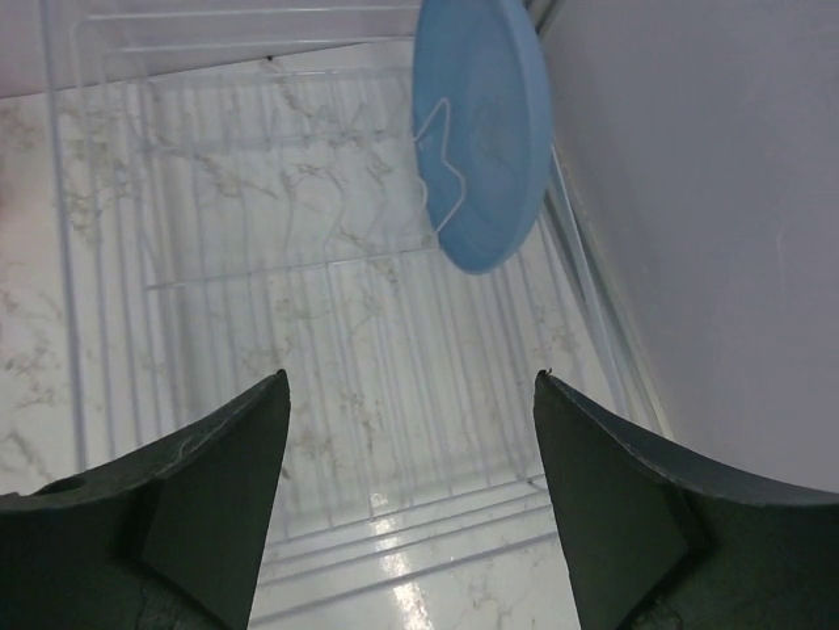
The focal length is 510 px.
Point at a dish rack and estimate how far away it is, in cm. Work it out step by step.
Position in the image: (249, 236)
Edges: (69, 328), (570, 289)
Span in pixels = √((570 - 69)² + (328 - 289)²) = 503 px
Physical span ≈ 40.1 cm
Distance = focal length × physical span / span in pixels = 510 × 40.1 / 503 = 40.7 cm
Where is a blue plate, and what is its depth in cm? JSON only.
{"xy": [479, 62], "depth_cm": 31.9}
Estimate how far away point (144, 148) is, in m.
0.411
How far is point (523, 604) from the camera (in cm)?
38.9
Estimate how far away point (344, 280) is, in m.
0.419
